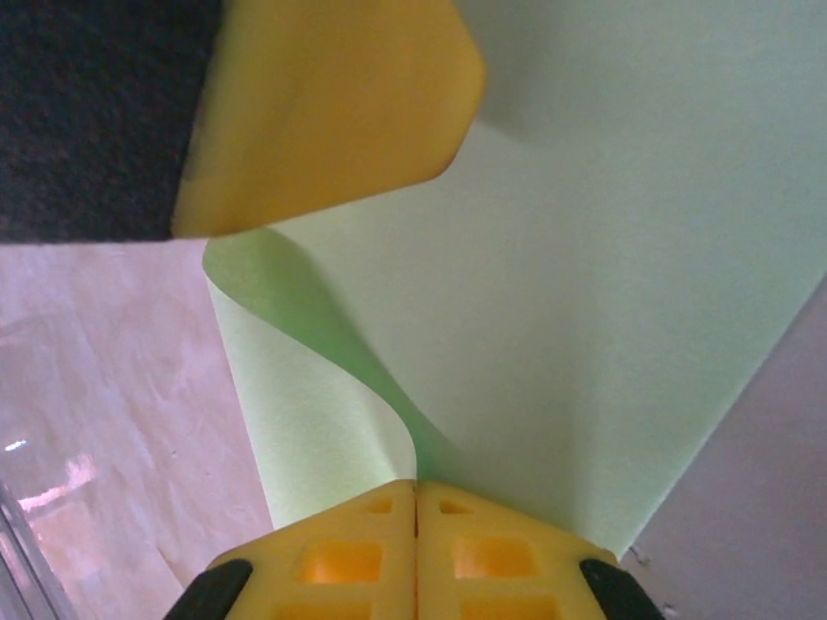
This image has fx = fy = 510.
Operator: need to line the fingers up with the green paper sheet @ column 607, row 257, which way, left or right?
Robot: For the green paper sheet @ column 607, row 257, it's right.
